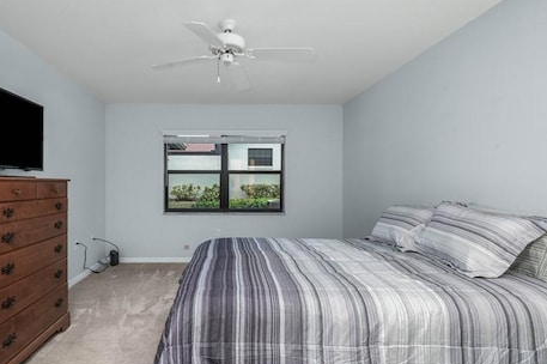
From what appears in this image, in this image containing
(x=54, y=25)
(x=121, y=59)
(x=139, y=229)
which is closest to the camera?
(x=54, y=25)

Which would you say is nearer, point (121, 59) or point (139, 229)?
point (121, 59)

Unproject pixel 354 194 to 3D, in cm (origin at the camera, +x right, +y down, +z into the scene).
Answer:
(112, 17, 448)

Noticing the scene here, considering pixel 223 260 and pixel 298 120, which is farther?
pixel 298 120

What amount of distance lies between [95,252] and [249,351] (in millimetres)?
3454

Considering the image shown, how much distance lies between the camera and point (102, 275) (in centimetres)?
360

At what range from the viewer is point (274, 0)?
76.6 inches

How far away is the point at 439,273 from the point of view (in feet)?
6.34

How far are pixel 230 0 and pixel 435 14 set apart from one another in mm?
1514

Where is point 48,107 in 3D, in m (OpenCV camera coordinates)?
(-2.36, -0.78, 2.73)

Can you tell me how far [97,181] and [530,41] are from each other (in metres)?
4.65

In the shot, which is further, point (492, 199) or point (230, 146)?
point (230, 146)

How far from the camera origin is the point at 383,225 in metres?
2.85

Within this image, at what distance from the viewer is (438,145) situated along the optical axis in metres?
2.90

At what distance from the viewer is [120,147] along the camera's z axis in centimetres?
427

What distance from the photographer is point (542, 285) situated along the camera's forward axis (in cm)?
178

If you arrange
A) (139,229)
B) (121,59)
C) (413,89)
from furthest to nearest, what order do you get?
(139,229) → (413,89) → (121,59)

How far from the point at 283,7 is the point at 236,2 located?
330mm

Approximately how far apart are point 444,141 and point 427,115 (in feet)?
1.10

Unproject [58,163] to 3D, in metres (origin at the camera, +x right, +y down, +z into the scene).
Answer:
(-2.39, -0.21, 2.91)

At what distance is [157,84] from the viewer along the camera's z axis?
347 cm

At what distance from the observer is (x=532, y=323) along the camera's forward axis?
1558 mm

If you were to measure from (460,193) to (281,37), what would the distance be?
1948 mm
